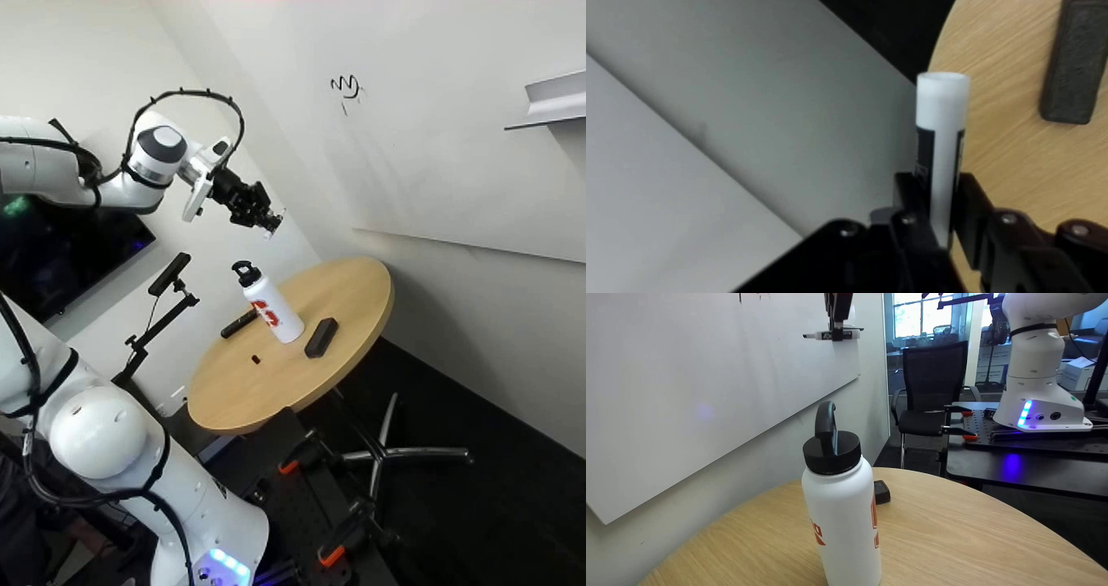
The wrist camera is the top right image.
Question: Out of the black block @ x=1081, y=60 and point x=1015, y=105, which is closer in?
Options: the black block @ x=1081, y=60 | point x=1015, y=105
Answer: the black block @ x=1081, y=60

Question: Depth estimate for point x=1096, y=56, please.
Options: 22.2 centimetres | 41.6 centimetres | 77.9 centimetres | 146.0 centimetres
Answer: 41.6 centimetres

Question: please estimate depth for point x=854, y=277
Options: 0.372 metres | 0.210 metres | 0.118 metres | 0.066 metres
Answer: 0.118 metres

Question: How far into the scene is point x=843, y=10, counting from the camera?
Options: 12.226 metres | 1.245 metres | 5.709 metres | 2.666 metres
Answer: 1.245 metres

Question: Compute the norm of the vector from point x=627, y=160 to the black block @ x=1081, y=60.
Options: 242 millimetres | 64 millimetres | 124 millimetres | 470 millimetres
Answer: 470 millimetres

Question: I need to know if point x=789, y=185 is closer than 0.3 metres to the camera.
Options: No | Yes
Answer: No

